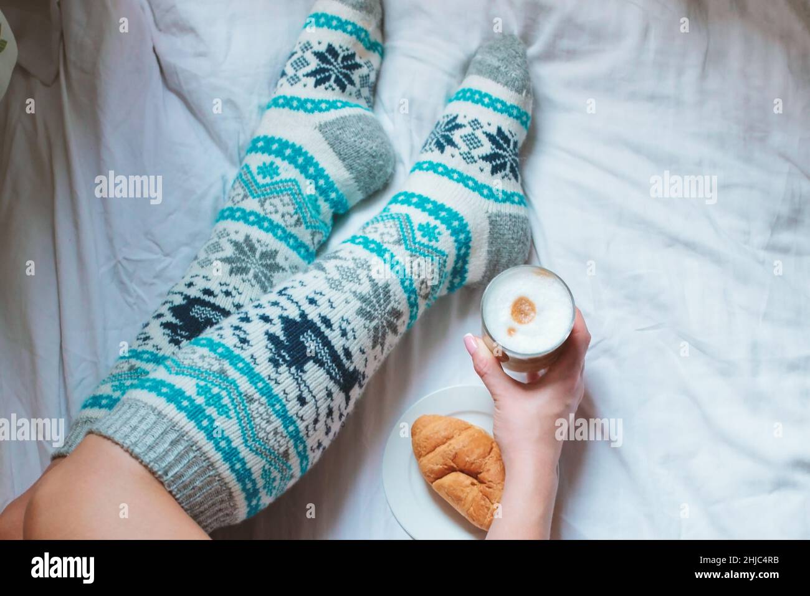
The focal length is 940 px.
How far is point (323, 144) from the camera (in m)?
0.966
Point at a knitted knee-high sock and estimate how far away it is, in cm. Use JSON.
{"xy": [338, 315], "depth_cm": 84.3}
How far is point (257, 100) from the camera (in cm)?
99.7
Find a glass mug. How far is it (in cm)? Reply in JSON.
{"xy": [513, 355], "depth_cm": 81.0}
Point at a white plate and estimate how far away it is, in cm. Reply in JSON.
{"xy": [408, 475], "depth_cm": 88.7}
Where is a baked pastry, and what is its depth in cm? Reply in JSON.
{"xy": [460, 465], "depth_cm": 85.3}
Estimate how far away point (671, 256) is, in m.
0.937
